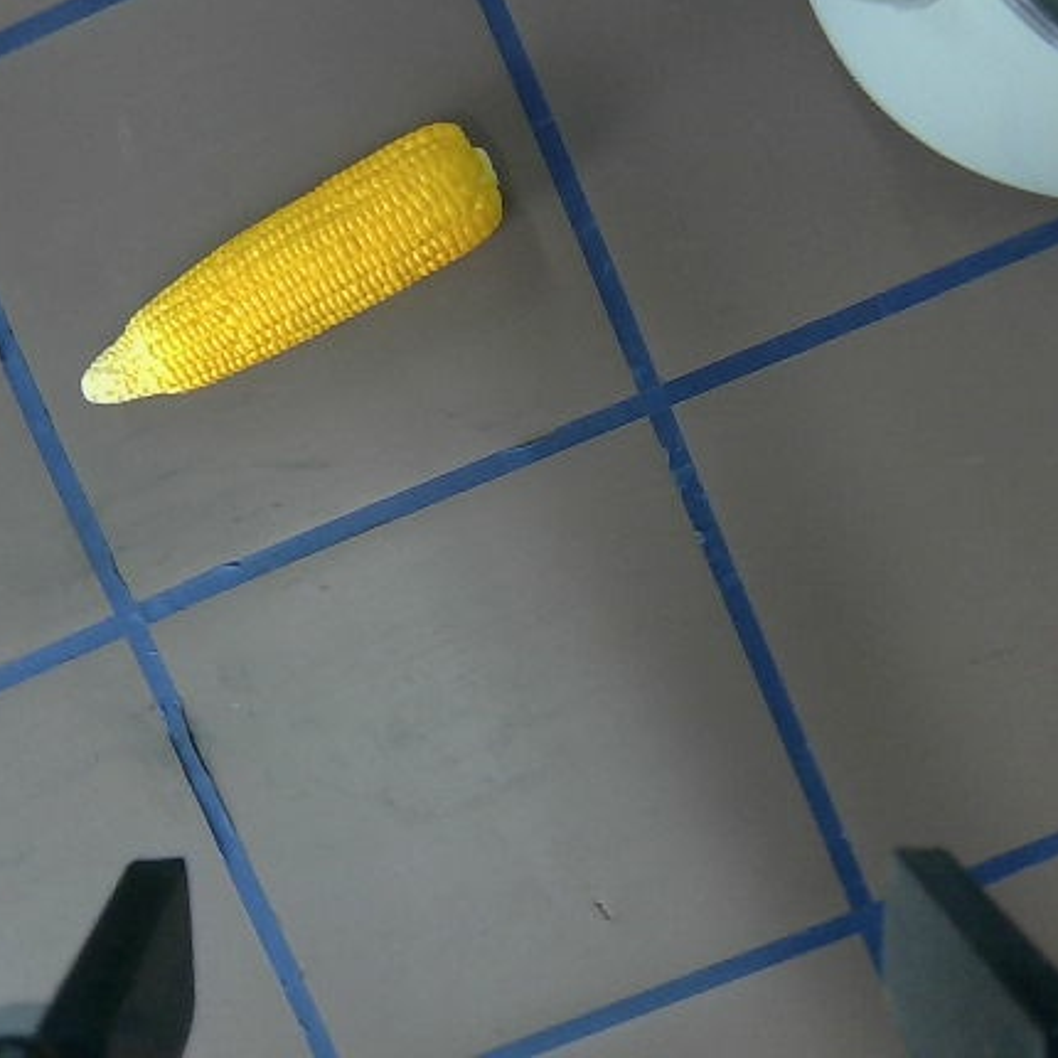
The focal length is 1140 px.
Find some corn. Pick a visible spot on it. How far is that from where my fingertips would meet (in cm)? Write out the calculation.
Where the fingertips would meet: pixel (527, 880), depth ≈ 16.0 cm
Corn: pixel (414, 207), depth ≈ 42.1 cm
Ahead = object depth - fingertip depth = 42.1 - 16.0 = 26.1 cm
Right of the fingertips ≈ -2.3 cm
Down from the fingertips ≈ -15.4 cm
Total distance = √(ahead² + right² + down²) = √(26.1² + (-2.3)² + (-15.4)²) = 30.4 cm
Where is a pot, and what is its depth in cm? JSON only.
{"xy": [1027, 18], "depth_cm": 32.2}
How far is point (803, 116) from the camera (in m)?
0.456
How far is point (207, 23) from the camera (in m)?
0.463
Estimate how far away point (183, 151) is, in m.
0.469
